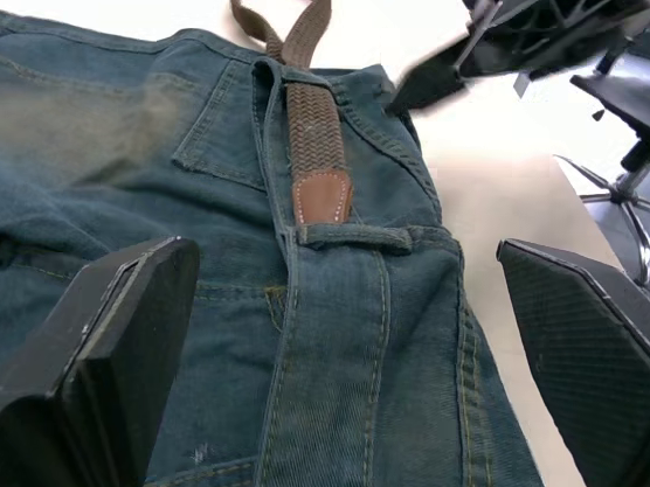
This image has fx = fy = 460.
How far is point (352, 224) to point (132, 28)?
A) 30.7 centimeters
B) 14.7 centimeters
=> A
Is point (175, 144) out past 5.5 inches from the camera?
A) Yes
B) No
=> A
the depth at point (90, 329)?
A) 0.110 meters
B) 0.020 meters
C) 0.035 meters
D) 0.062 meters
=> D
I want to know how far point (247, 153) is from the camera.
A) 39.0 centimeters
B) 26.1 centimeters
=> B
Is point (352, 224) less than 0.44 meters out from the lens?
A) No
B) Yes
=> B
